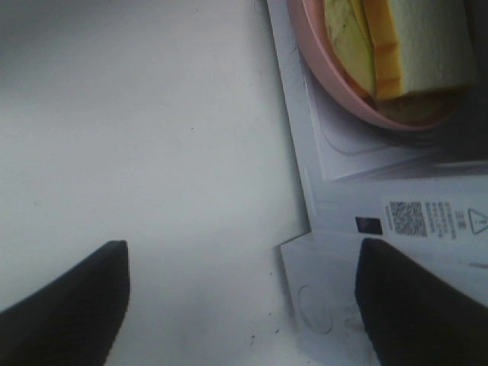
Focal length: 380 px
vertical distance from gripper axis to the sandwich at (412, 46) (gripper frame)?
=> up 5.5 centimeters
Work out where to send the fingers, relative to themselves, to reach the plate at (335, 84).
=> right 6.9 centimeters, up 3.1 centimeters, forward 17.3 centimeters
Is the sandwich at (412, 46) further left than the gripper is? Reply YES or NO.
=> NO
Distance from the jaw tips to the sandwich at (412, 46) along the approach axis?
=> about 18.9 centimeters
